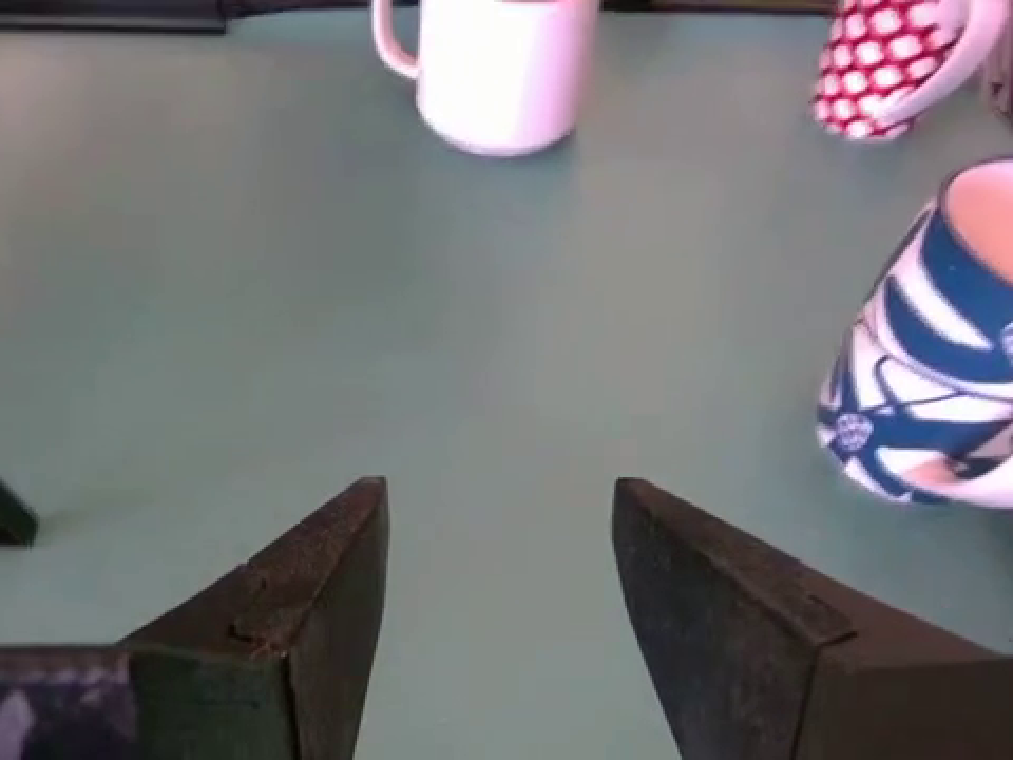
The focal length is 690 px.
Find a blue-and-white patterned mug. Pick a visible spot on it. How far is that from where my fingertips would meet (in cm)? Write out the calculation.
Where the fingertips would meet: at (504, 506), depth ≈ 11.0 cm
Blue-and-white patterned mug: at (967, 387), depth ≈ 20.8 cm
Forward = object depth − fingertip depth = 20.8 − 11.0 = 9.8 cm
Right of the fingertips ≈ 15.2 cm
Down from the fingertips ≈ -1.9 cm
Distance = √(forward² + right² + down²) = √(9.8² + 15.2² + (-1.9)²) = 18.2 cm
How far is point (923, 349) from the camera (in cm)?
21.4
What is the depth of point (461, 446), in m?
0.271
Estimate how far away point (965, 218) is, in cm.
22.3
